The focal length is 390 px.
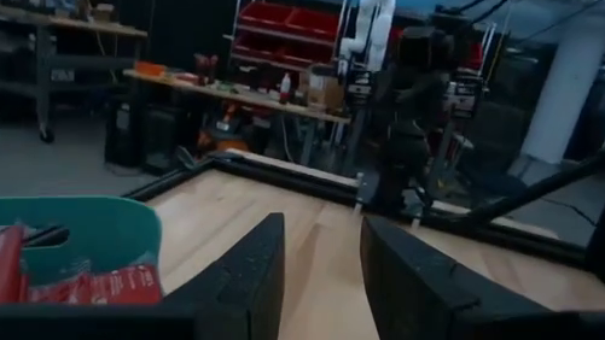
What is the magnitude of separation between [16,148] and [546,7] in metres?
5.24

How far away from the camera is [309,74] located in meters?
3.11

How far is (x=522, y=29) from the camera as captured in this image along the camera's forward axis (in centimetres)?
427.5

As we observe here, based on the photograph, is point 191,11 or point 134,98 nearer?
point 134,98

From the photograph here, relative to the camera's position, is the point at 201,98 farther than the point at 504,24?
No

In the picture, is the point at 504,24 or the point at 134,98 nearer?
the point at 134,98

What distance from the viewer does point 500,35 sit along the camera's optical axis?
14.002 feet

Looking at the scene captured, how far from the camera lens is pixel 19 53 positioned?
335.5cm

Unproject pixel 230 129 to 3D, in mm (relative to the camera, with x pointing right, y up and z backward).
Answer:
(-552, 307, -2956)

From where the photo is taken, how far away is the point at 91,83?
12.349 ft

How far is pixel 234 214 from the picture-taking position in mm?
607

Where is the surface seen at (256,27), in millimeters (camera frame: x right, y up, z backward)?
(-449, 1390, -3772)

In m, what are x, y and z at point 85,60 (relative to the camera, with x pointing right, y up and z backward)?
(-2.016, 1.012, -3.539)

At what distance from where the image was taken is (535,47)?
426.7 cm

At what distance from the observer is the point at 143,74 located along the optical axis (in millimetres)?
3041

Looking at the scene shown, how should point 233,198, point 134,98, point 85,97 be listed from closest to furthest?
1. point 233,198
2. point 134,98
3. point 85,97

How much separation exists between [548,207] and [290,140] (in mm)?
2505

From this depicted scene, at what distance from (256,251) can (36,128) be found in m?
4.16

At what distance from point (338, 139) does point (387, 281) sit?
3.26 meters

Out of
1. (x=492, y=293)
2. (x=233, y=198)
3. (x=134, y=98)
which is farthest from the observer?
(x=134, y=98)

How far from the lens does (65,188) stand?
246.8cm

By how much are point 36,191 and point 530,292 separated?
8.731 ft

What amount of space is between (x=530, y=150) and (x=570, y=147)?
44.5 cm
